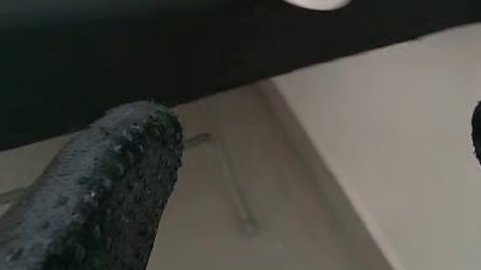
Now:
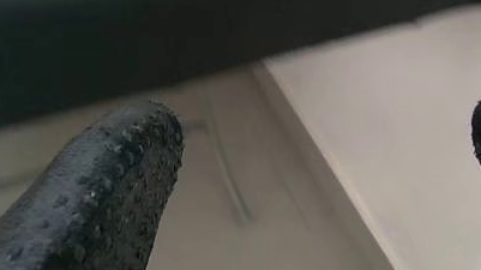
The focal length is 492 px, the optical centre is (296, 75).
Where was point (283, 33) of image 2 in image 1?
[279, 45]
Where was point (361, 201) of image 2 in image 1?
[367, 212]
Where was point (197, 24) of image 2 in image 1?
[196, 38]
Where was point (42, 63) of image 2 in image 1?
[51, 75]
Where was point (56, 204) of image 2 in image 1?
on the gripper
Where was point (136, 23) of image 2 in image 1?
[138, 37]
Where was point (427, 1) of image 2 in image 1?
[421, 13]
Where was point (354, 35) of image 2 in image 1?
[349, 47]
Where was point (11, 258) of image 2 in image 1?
on the gripper
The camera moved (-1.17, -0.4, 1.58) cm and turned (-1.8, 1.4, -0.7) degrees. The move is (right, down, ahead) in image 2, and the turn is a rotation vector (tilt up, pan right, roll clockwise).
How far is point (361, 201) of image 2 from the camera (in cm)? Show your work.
In image 1: (367, 212)
Lens distortion: small
Corrected for the turn = (367, 212) rotated by (1.8, -1.4, 0.7) degrees = (353, 196)
Disparity in x = 353 − 361 = -8 px, too small to triangulate
Depth ≈ 83.5 cm
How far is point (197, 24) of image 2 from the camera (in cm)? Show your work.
In image 1: (196, 38)
Lens distortion: small
Corrected for the turn = (196, 38) rotated by (1.8, -1.4, 0.7) degrees = (184, 21)
Disparity in x = 184 − 197 = -13 px
Pixels from centre = 184 − 296 = -112 px
Depth = (focal length × move right − pixels from centre × move ahead) ÷ disparity = (492 × (-1.17) − (-112) × 1.58) ÷ (-13) = (-575.64 − (-176.96)) ÷ (-13) = -398.68 ÷ (-13) = 30.7 cm
